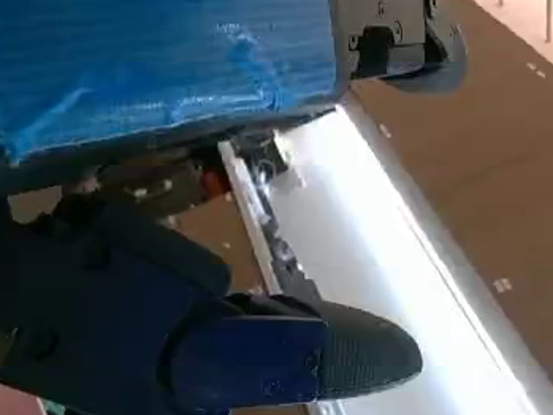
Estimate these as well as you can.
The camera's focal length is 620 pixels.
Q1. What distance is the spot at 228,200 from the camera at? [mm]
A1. 2513 mm

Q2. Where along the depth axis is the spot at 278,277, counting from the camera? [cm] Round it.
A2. 234 cm

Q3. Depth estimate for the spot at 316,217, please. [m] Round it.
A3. 2.62 m

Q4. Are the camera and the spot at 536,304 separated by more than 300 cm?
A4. Nope

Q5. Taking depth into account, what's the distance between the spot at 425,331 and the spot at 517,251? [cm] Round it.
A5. 42 cm

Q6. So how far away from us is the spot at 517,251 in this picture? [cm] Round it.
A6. 205 cm

